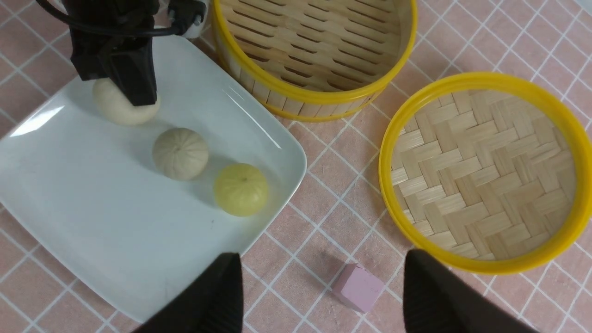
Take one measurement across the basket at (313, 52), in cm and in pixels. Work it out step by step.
True size ≈ 19.9 cm
Edges: (221, 60), (405, 60)
Size in the image = 405 - 221 = 184 px
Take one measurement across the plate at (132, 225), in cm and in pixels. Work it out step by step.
True size ≈ 24.4 cm
Edges: (59, 260), (236, 82)
Size in the image = sqrt((236 - 59)^2 + (260 - 82)^2) = 251 px
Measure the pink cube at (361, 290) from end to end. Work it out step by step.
True size ≈ 4.3 cm
Edges: (339, 275), (375, 300)
Size in the image = sqrt((375 - 339)^2 + (300 - 275)^2) = 44 px
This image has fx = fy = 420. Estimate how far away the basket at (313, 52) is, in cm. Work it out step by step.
Distance from the camera = focal length * true size / size in the image = 420 * 19.9 / 184 = 45.4 cm
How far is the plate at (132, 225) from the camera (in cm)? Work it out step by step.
Distance from the camera = focal length * true size / size in the image = 420 * 24.4 / 251 = 40.8 cm
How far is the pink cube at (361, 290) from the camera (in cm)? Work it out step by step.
Distance from the camera = focal length * true size / size in the image = 420 * 4.3 / 44 = 41.0 cm
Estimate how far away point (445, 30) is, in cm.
55.2
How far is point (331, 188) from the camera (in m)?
0.47
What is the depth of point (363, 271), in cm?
42.1
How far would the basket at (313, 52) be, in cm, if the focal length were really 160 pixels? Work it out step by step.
Distance from the camera = focal length * true size / size in the image = 160 * 19.9 / 184 = 17.3 cm
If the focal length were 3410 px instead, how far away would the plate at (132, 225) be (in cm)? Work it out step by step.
Distance from the camera = focal length * true size / size in the image = 3410 * 24.4 / 251 = 331.5 cm
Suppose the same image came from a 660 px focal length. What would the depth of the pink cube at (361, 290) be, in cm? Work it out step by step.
Distance from the camera = focal length * true size / size in the image = 660 * 4.3 / 44 = 64.5 cm
